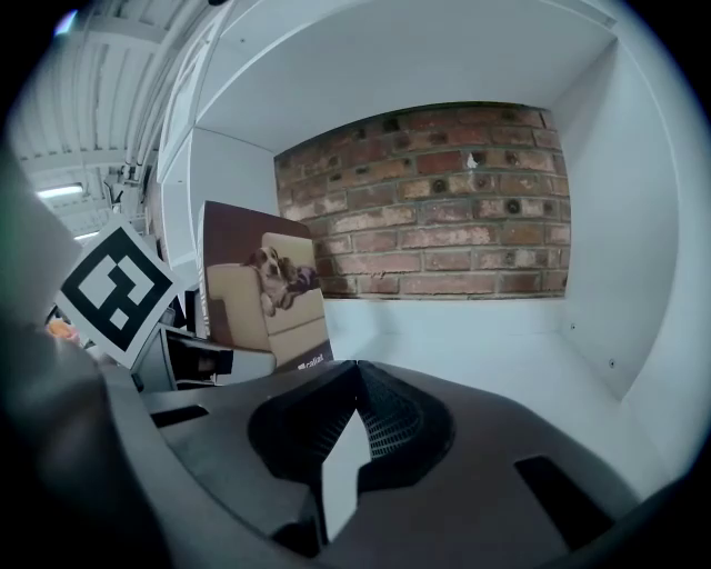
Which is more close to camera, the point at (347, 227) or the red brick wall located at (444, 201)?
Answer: the red brick wall located at (444, 201)
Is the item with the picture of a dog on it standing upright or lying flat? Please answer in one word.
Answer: Upright
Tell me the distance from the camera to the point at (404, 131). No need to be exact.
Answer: 32 centimeters
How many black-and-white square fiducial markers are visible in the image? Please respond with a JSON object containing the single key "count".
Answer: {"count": 1}
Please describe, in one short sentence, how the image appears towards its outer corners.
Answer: The corners fade to black because of the circular fisheye view.
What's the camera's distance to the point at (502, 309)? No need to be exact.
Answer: 29 centimeters
